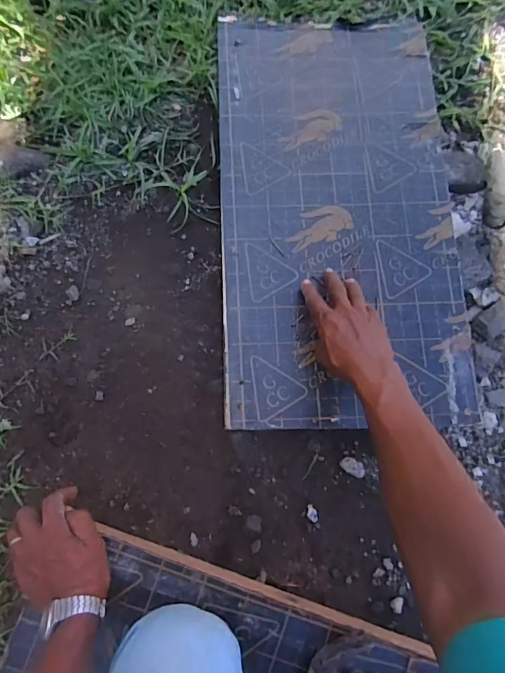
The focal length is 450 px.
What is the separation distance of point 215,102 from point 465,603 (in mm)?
764

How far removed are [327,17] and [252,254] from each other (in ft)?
1.67

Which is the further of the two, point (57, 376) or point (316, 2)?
point (316, 2)

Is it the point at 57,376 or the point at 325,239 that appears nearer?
the point at 57,376

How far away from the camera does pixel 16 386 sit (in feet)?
2.00

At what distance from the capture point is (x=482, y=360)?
0.74 m

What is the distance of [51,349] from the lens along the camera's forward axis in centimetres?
62.6

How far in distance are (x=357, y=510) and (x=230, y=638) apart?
0.968 feet

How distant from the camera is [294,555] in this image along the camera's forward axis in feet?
2.14

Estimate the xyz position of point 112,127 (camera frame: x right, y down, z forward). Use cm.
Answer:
(-23.4, -34.6, 72.8)

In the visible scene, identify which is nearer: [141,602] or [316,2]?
[141,602]

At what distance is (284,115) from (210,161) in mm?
145

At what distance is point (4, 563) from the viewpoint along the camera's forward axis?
568 mm

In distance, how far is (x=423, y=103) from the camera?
31.27 inches

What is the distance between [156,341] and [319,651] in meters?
0.44

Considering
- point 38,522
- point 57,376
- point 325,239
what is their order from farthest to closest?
point 325,239, point 57,376, point 38,522

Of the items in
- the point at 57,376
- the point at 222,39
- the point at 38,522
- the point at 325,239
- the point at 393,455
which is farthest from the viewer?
the point at 222,39

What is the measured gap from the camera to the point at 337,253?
2.337 feet

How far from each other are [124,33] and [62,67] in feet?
0.44

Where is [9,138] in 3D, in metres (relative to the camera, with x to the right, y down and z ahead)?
(-0.396, -0.321, 0.702)

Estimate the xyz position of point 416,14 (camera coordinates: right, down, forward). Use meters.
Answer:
(0.311, -0.618, 0.892)

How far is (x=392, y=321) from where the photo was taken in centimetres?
70.0

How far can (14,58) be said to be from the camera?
0.76 metres
